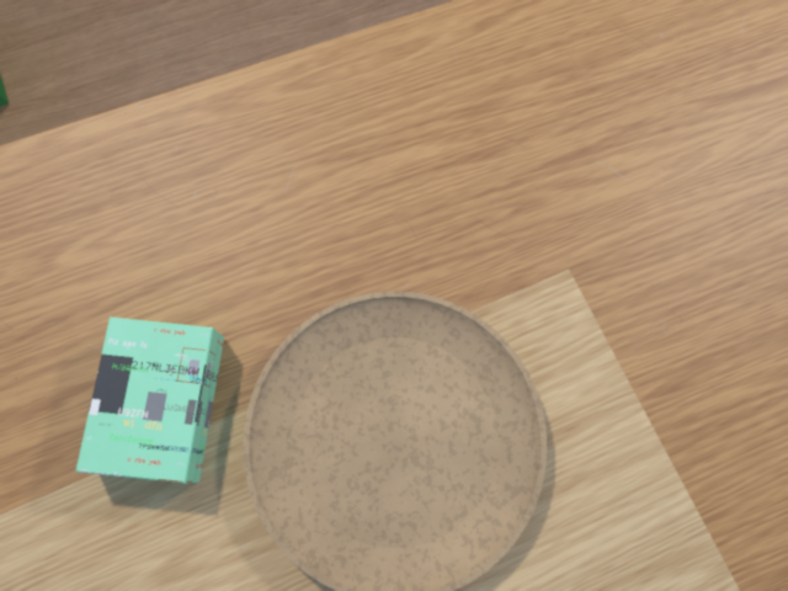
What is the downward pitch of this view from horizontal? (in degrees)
75
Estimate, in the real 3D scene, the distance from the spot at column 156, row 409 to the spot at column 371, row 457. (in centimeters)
12.9
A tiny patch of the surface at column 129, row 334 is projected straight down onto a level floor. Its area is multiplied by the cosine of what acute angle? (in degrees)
0
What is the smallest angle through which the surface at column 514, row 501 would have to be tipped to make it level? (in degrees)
27
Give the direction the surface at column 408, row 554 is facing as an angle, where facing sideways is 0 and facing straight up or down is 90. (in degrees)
71
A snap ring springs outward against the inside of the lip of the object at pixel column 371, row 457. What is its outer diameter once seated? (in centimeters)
17.5
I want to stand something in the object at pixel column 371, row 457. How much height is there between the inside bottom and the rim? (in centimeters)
1.2
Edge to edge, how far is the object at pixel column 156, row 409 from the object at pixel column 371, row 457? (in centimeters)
2.5
